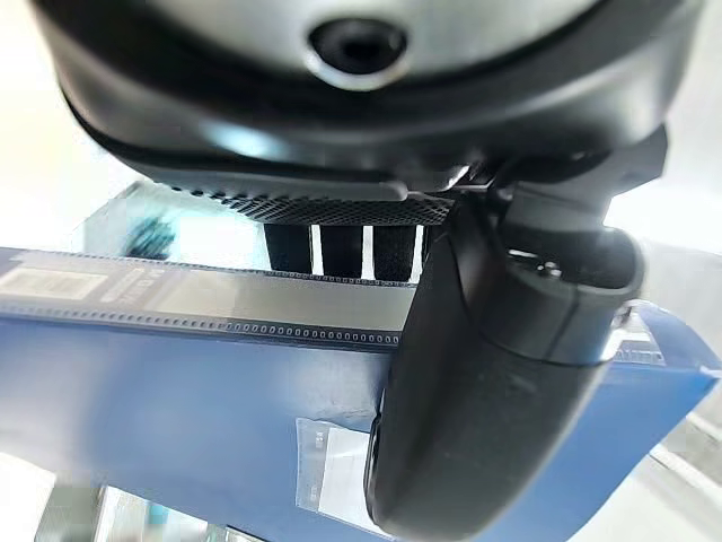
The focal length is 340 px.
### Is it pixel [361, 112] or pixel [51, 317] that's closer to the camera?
pixel [361, 112]

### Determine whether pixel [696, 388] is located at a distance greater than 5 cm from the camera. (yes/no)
yes

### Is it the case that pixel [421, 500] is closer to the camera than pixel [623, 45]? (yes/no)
no

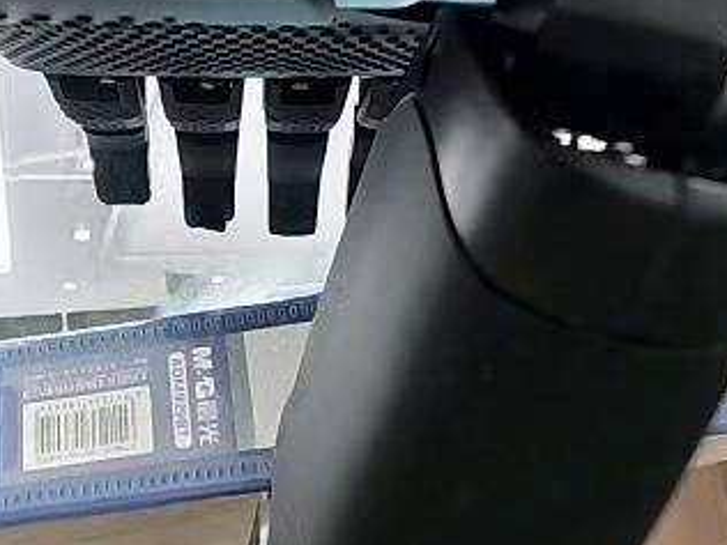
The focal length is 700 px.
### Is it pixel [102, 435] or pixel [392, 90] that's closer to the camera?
pixel [392, 90]

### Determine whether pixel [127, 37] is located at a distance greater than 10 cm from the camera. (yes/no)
no

